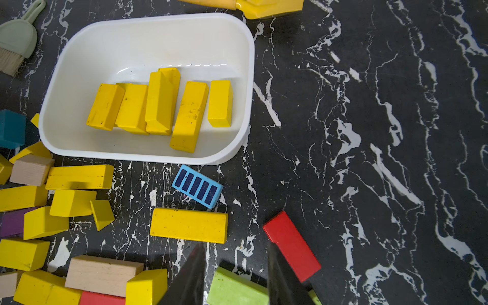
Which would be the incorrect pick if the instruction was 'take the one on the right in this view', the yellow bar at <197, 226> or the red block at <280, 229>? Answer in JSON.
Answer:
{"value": "the yellow bar"}
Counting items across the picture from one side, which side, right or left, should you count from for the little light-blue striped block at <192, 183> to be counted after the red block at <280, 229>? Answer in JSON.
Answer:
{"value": "right"}
